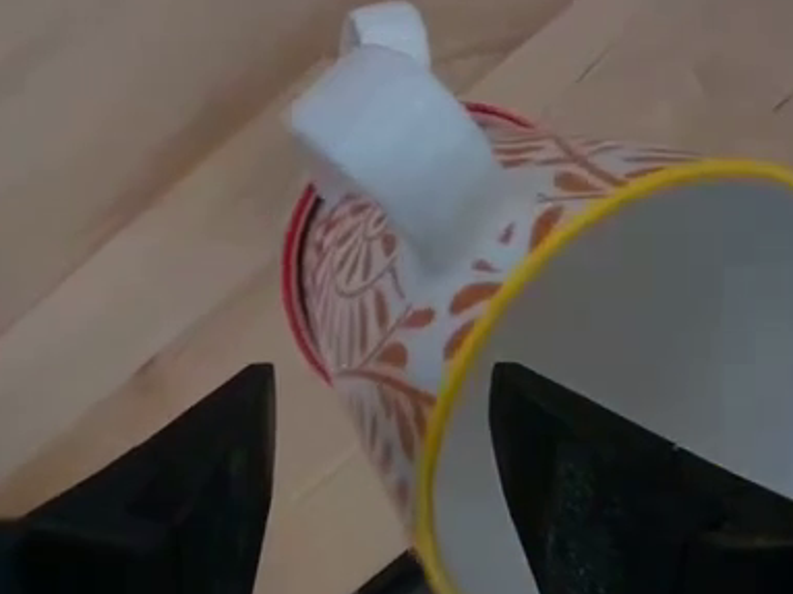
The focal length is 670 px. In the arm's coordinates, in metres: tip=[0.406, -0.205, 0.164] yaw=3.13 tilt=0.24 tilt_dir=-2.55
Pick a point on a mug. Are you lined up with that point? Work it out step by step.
Mug: at (742, 317)
Going straight down, the gripper lands at: (392, 396)
Offset right in the picture ≈ 0.074 m
Offset up in the picture ≈ 0.007 m
Picture right, in the arm's axes = (cos(yaw), sin(yaw)) = (cos(3.13), sin(3.13)) = (-1.000, 0.012)
Picture up, in the arm's axes = (-sin(yaw), cos(yaw)) = (-0.012, -1.000)
Move = offset right × picture right + offset up × picture up = 0.074 × (-1.000, 0.012) + 0.007 × (-0.012, -1.000) = (-0.074, -0.006) m
New position = tip + move = (0.406, -0.205) + (-0.074, -0.006) = (0.332, -0.211) m
Length of the move = √((-0.074)² + (-0.006)²) = 0.074 m
Lined up (within 0.02 m)? 0.074 ≥ 0.02, so no
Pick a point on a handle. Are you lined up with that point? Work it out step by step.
Handle: at (392, 139)
Going straight down, the gripper lands at: (392, 396)
Offset right in the picture ≈ -0.001 m
Offset up in the picture ≈ 0.041 m
Picture right, in the arm's axes = (cos(yaw), sin(yaw)) = (cos(3.13), sin(3.13)) = (-1.000, 0.012)
Picture up, in the arm's axes = (-sin(yaw), cos(yaw)) = (-0.012, -1.000)
Move = offset right × picture right + offset up × picture up = -0.001 × (-1.000, 0.012) + 0.041 × (-0.012, -1.000) = (0.001, -0.041) m
New position = tip + move = (0.406, -0.205) + (0.001, -0.041) = (0.407, -0.246) m
Length of the move = √(0.001² + (-0.041)²) = 0.041 m
Lined up (within 0.02 m)? 0.041 ≥ 0.02, so no
